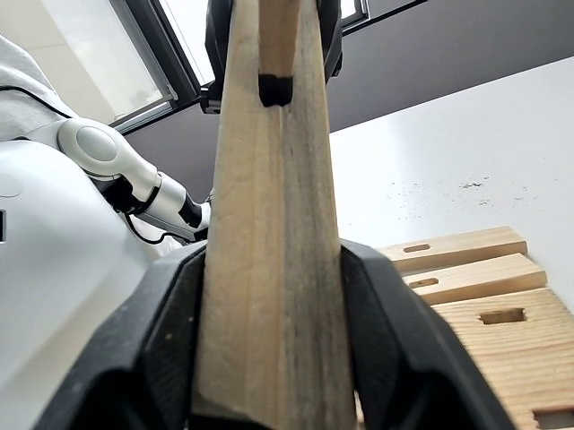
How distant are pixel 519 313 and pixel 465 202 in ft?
0.697

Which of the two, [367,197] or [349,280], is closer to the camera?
[349,280]

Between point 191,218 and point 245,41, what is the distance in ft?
1.135

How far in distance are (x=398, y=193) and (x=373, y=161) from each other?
0.165m

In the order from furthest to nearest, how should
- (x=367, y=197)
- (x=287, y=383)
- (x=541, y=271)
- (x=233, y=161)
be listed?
(x=367, y=197), (x=541, y=271), (x=233, y=161), (x=287, y=383)

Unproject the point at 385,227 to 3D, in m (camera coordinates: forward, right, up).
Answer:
(0.441, 0.172, 0.005)

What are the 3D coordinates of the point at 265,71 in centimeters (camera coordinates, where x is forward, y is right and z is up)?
(9.4, -0.5, 5.5)

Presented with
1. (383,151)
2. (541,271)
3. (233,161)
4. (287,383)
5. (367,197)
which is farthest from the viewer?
(383,151)

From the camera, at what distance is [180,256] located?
78 mm

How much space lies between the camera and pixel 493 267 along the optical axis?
29.5cm

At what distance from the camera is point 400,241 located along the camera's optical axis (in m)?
0.403

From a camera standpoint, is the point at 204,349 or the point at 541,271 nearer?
the point at 204,349

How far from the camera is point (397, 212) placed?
0.456 m

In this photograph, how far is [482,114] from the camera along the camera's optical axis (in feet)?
1.994

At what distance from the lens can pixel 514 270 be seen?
0.282 metres

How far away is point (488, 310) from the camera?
25.9 centimetres

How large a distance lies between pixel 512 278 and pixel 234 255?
12.64 inches

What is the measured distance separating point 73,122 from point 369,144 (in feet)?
2.051

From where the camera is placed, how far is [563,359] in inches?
8.07

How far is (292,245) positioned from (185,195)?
14.61 inches

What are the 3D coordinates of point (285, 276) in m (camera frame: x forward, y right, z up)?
(0.078, 0.002, -0.013)

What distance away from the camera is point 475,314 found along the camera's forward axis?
259 millimetres

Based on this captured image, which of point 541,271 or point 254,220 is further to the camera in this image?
point 541,271
